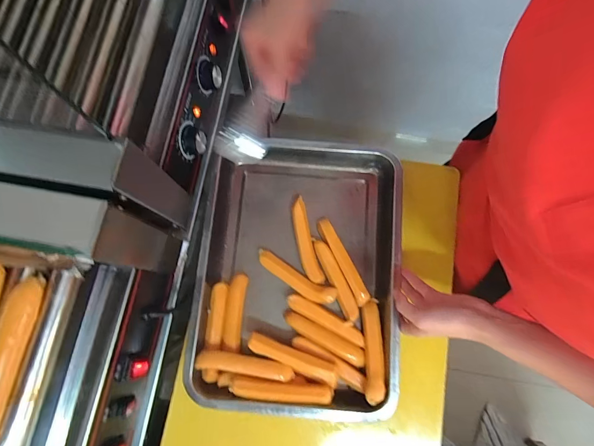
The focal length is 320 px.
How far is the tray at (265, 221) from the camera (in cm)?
49.2
